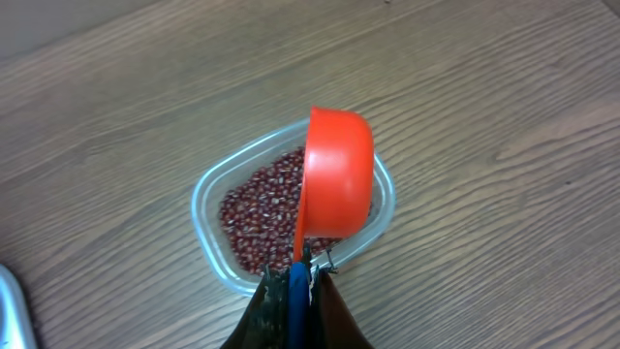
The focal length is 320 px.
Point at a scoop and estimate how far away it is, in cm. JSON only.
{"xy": [336, 184], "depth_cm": 11.9}
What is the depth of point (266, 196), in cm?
28.3
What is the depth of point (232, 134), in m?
0.350
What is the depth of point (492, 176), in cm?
33.3
